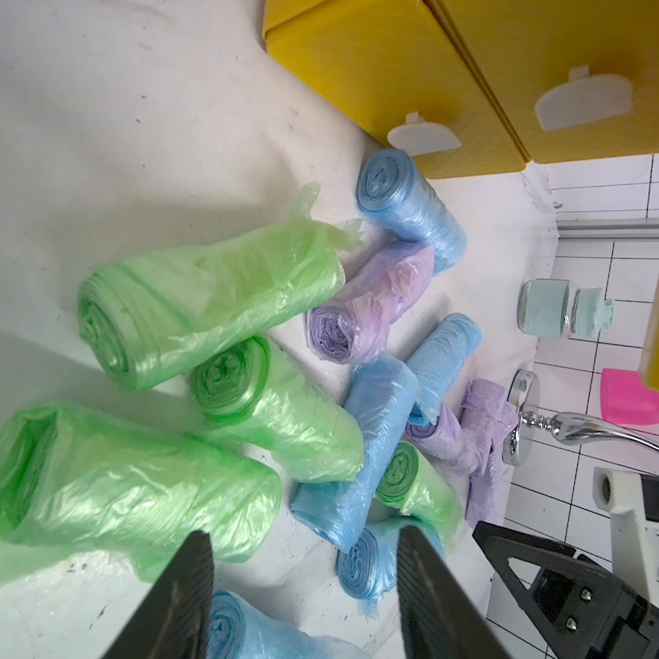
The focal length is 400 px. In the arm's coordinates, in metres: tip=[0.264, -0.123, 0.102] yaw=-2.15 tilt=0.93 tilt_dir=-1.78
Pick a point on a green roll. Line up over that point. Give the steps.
Green roll: pixel (107, 490)
Spot straight below the gripper: (157, 462)
Offset right in the picture: about -0.017 m
Offset up in the picture: about -0.001 m
Picture right, in the arm's axes = (cos(yaw), sin(yaw)) = (cos(-2.15), sin(-2.15)) = (-0.547, -0.837)
Picture up, in the arm's axes = (-sin(yaw), cos(yaw)) = (0.837, -0.547)
Move = offset right * picture right + offset up * picture up = -0.017 * (-0.547, -0.837) + (-0.001) * (0.837, -0.547) = (0.008, 0.015) m
Goal = tip + move = (0.264, -0.123) + (0.008, 0.015) = (0.272, -0.108) m
Distance to move = sqrt(0.008^2 + 0.015^2) = 0.017 m
Lined up already (within 0.02 m)? 0.017 < 0.02, so yes
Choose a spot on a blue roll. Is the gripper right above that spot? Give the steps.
Blue roll: pixel (250, 637)
Spot straight below the gripper: (157, 462)
Offset right in the picture: about 0.037 m
Offset up in the picture: about -0.092 m
Picture right, in the arm's axes = (cos(yaw), sin(yaw)) = (cos(-2.15), sin(-2.15)) = (-0.547, -0.837)
Picture up, in the arm's axes = (-sin(yaw), cos(yaw)) = (0.837, -0.547)
Move = offset right * picture right + offset up * picture up = 0.037 * (-0.547, -0.837) + (-0.092) * (0.837, -0.547) = (-0.097, 0.019) m
Goal = tip + move = (0.264, -0.123) + (-0.097, 0.019) = (0.167, -0.104) m
Distance to move = sqrt((-0.097)^2 + 0.019^2) = 0.099 m
Lined up (within 0.02 m)? 0.099 >= 0.02, so no
